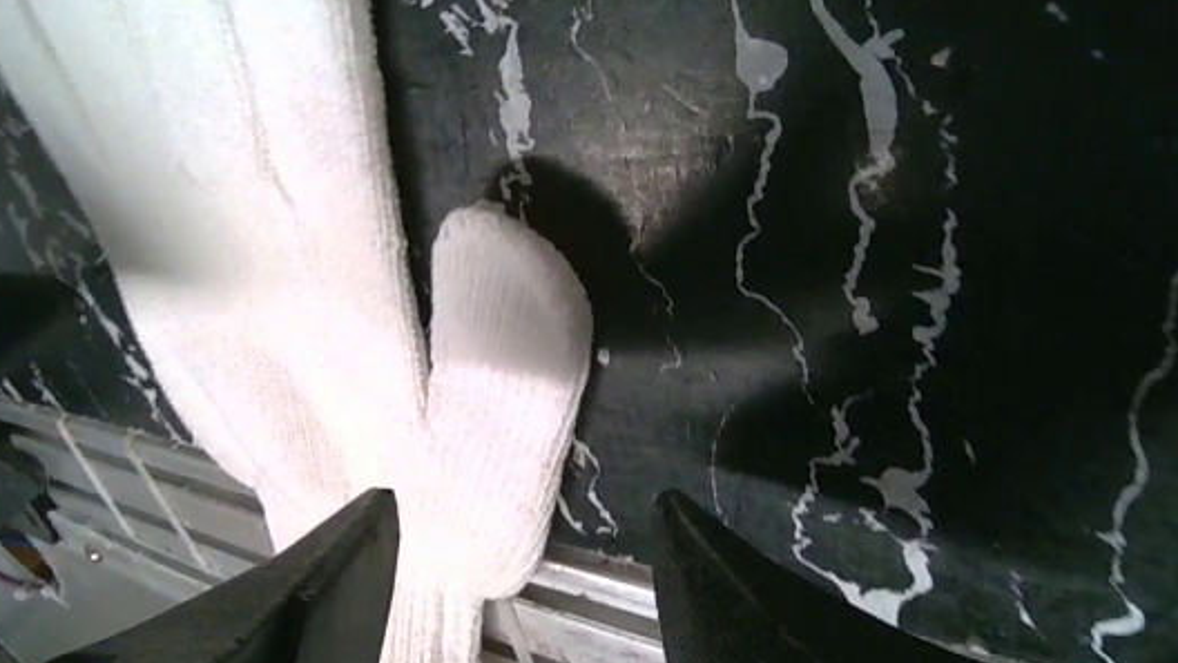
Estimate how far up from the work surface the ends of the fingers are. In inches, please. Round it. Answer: 1 inch
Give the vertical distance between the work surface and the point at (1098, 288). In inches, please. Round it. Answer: 0 inches
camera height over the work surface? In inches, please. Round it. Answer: 4 inches
